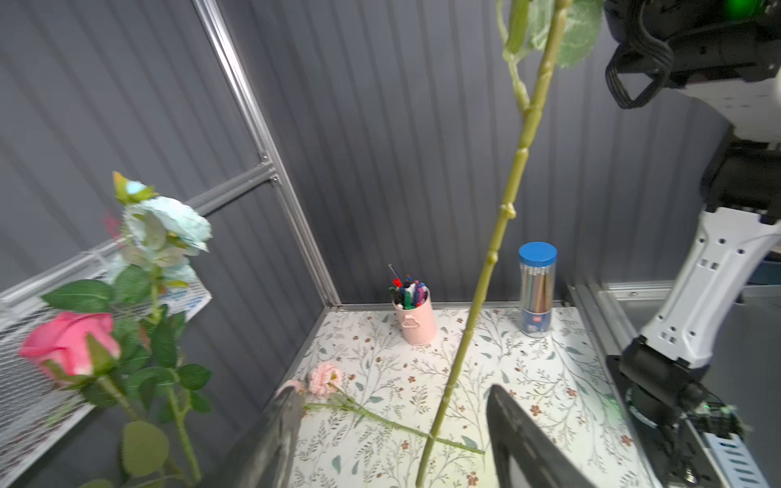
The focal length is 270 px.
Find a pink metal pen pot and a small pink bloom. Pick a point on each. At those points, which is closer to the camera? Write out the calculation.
Pink metal pen pot: pixel (416, 319), depth ~ 65.0 cm
Small pink bloom: pixel (74, 327), depth ~ 23.8 cm
Depths: 23.8 < 65.0
Closer: small pink bloom
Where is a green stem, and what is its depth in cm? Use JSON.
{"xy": [543, 85], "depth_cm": 8.4}
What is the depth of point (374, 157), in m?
0.68
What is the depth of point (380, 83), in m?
0.60
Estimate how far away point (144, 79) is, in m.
0.48
